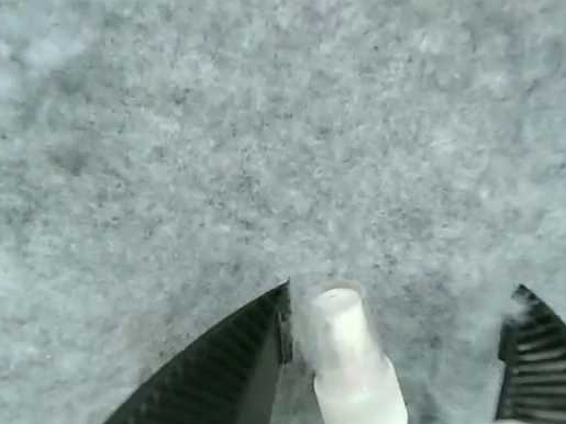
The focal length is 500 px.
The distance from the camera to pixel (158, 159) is 4.8 inches.
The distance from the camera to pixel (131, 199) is 5.0 inches.
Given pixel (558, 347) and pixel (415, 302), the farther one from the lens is pixel (415, 302).
